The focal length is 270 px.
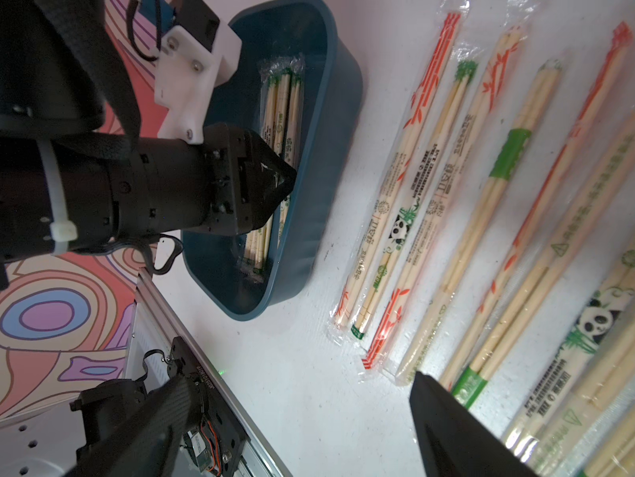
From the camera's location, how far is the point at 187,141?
0.170m

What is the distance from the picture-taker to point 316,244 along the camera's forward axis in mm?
243

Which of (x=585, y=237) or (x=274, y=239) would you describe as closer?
(x=585, y=237)

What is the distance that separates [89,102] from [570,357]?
261 mm

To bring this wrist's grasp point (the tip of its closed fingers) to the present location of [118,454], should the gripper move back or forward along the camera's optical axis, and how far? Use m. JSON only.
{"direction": "back", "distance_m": 0.039}

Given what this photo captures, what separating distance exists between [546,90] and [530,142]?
0.027 meters

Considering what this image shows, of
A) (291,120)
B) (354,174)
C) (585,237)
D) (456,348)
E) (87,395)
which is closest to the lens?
(585,237)

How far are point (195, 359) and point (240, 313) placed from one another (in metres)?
0.219

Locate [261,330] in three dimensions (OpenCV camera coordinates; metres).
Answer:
(-0.065, 0.098, 0.305)

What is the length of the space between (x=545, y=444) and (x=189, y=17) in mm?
307

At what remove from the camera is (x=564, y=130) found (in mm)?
155

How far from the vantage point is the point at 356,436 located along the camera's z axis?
226 millimetres

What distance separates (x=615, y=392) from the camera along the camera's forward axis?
140mm

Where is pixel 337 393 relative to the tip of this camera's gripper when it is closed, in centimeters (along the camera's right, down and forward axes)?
(2.1, 7.8, 14.4)

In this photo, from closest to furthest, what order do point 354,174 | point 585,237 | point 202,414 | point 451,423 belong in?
point 451,423, point 585,237, point 354,174, point 202,414

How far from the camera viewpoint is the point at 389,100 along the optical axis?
218mm

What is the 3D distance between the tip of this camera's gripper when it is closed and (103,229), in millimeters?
126

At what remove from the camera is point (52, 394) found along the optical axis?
0.494 meters

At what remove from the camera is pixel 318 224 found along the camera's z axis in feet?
0.771

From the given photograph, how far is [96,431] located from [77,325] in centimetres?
31.7

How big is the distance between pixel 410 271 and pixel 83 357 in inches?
25.94

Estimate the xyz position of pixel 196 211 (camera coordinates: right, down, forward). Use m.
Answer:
(-0.080, -0.016, 0.171)

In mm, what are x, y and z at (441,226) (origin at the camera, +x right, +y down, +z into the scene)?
(86, -8, 191)

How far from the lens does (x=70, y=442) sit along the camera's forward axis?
25.1 centimetres

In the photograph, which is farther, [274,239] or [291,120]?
[274,239]

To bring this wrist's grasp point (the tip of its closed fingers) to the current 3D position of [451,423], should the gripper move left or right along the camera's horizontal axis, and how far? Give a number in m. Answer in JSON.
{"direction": "right", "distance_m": 0.043}

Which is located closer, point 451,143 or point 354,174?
point 451,143
